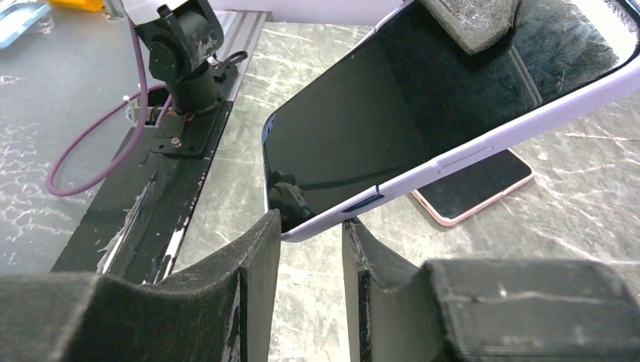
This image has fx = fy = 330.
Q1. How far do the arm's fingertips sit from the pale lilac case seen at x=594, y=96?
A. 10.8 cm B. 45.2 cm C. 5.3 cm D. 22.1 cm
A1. A. 10.8 cm

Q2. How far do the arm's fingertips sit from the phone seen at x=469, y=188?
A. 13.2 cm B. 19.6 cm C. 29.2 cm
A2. C. 29.2 cm

